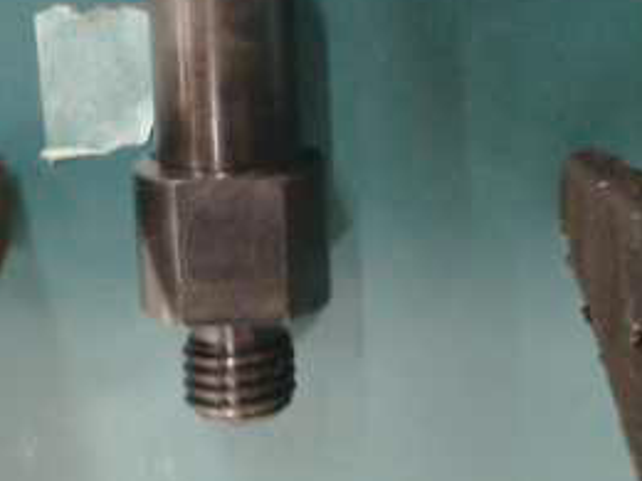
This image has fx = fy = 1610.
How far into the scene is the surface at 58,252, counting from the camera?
Roughly 167 mm.
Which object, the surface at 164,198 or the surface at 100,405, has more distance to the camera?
The surface at 100,405.
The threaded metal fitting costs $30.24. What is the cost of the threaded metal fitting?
The threaded metal fitting costs $30.24.
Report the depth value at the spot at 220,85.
Roughly 146 mm.
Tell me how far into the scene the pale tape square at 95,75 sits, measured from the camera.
Roughly 160 mm.
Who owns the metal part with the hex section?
Can't tell from the photo.
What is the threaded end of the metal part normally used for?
It is normally used for screwing the part into a matching threaded hole or nut.
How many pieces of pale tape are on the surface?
Just one.
